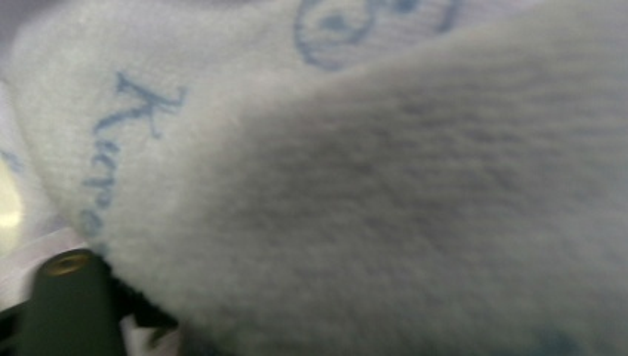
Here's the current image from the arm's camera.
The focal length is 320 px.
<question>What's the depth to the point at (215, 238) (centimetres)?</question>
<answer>7.2</answer>
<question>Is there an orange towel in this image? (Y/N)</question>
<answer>N</answer>
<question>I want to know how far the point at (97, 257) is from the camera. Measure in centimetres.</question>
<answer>8.1</answer>
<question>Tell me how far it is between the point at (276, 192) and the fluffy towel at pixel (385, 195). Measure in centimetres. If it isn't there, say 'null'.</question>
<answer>2.3</answer>
